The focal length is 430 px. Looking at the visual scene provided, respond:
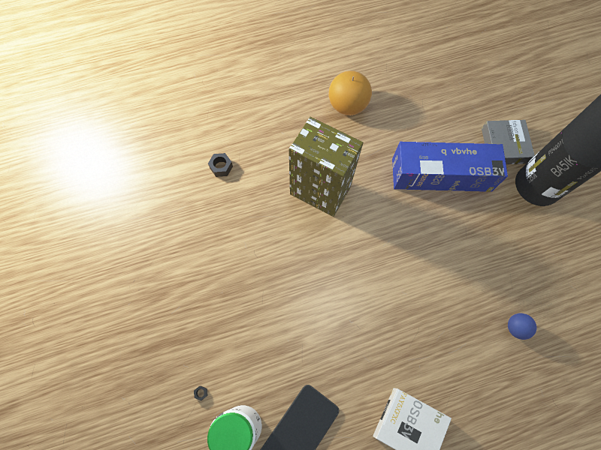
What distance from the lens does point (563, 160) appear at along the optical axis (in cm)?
68.6

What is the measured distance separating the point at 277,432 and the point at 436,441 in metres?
0.24

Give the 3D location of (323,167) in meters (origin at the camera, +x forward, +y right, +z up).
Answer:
(0.646, 0.034, 0.086)

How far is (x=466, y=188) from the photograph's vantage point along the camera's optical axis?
80.8 centimetres

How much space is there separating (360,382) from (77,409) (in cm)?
45.0

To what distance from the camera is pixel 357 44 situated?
36.75 inches

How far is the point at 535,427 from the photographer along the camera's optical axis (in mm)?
681

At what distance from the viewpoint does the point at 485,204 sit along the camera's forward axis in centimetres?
81.0

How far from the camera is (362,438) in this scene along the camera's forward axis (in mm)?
673

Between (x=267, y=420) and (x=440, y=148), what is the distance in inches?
21.45

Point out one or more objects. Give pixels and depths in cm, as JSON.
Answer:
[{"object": "box", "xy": [510, 139], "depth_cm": 82.7}, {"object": "ball", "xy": [522, 326], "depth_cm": 69.4}, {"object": "nut", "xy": [218, 159], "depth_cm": 82.2}]

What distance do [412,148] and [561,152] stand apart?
0.23 m

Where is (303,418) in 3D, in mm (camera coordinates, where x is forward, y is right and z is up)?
(674, 4, -303)

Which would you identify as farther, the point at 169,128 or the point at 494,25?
the point at 494,25

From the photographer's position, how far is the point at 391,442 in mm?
645

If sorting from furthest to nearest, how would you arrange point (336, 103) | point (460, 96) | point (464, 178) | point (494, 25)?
point (494, 25)
point (460, 96)
point (336, 103)
point (464, 178)

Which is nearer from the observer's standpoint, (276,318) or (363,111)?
(276,318)

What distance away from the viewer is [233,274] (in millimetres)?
759
